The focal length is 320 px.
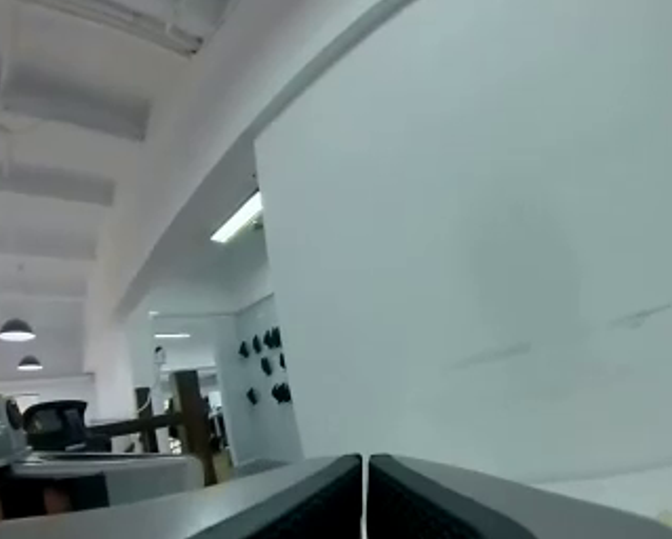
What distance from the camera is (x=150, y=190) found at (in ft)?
7.53

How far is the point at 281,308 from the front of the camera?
111.6 centimetres

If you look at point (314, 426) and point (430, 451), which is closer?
point (430, 451)

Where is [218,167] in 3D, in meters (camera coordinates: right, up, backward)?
(-0.571, 0.496, -1.487)

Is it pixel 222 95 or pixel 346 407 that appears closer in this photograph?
pixel 346 407

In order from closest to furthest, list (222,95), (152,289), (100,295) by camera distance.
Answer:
(222,95) → (152,289) → (100,295)

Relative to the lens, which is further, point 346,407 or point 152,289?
point 152,289

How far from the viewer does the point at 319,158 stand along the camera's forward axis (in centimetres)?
103.5

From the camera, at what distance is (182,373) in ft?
6.23

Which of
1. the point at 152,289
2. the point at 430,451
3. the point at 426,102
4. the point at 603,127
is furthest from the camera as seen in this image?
the point at 152,289

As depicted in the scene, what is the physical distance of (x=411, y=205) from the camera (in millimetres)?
774

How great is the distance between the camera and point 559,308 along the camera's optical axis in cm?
51.6

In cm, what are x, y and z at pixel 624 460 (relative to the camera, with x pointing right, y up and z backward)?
(51.7, -33.8, -37.9)

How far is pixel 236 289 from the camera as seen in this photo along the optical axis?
4538mm

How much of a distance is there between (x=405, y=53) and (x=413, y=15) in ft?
0.48

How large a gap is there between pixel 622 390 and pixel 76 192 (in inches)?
174.92

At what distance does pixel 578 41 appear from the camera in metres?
0.51

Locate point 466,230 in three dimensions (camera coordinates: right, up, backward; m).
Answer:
(0.287, 0.090, -0.667)

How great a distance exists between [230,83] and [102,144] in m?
2.13

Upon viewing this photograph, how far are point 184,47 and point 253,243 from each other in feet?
7.77

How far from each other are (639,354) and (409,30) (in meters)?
1.01

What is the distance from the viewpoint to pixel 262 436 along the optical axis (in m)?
4.07

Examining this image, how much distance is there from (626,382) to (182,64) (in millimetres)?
3055
